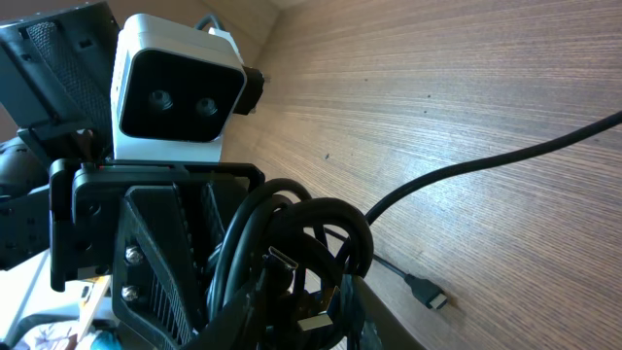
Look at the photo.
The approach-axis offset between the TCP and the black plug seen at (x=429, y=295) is 150 mm.
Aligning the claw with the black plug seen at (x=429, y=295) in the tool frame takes 113 mm right and 154 mm down.
